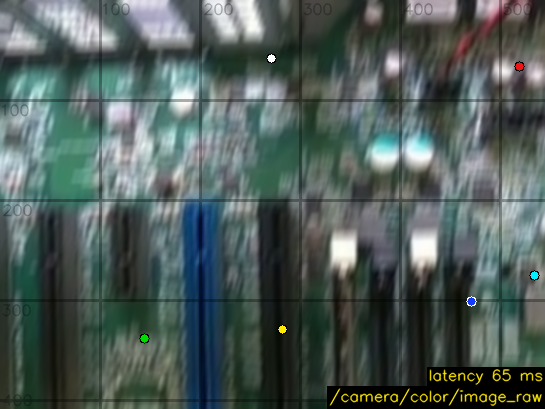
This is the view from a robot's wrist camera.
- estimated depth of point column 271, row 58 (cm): 21.2
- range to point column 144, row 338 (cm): 20.8
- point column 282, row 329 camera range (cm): 20.1
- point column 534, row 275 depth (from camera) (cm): 20.0
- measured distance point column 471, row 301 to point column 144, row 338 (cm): 9.2
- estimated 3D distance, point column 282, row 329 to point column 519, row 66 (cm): 9.9
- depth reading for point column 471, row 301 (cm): 20.2
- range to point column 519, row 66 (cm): 20.5
